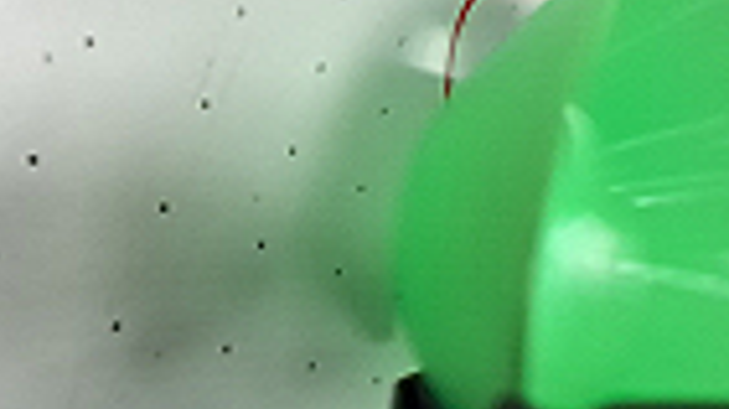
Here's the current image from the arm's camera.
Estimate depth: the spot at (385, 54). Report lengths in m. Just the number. 0.145
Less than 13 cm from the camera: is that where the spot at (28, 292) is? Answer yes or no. Yes.
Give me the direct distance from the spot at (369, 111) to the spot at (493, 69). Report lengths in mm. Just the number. 37
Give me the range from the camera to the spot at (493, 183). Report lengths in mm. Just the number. 105
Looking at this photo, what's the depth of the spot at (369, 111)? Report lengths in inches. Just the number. 5.5
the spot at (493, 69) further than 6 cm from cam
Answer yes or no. Yes.
